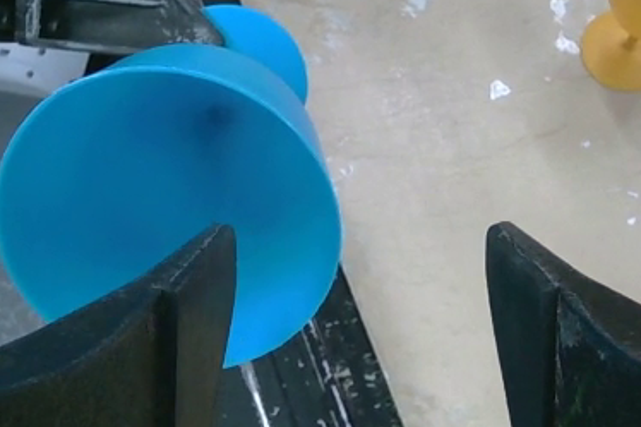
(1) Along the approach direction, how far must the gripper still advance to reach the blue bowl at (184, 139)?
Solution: approx. 2 in
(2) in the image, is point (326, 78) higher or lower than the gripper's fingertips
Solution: higher
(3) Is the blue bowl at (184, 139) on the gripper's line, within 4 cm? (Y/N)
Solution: N
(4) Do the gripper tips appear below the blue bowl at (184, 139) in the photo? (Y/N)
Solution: Y
